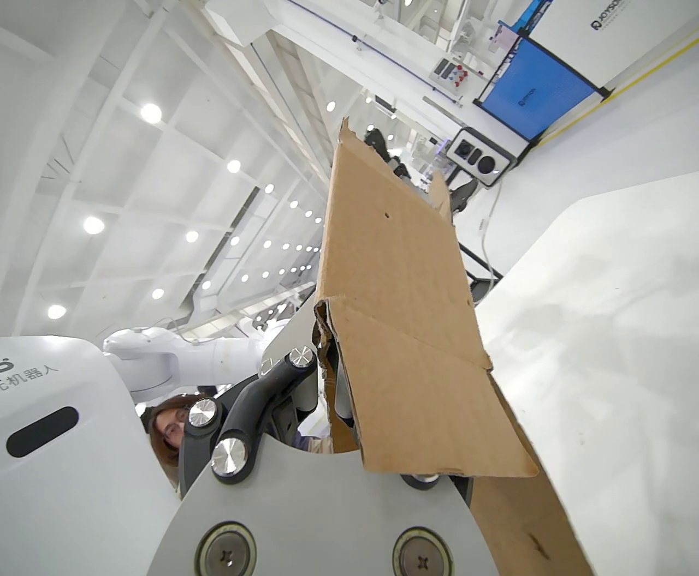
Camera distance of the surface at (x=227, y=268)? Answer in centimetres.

502.5 cm

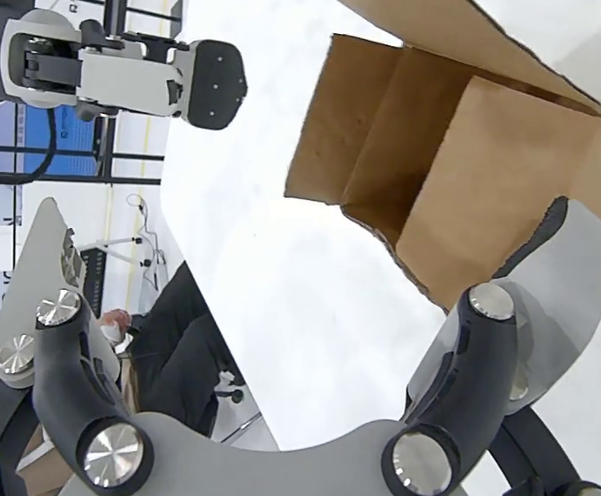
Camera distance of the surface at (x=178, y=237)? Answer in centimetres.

68.2 cm

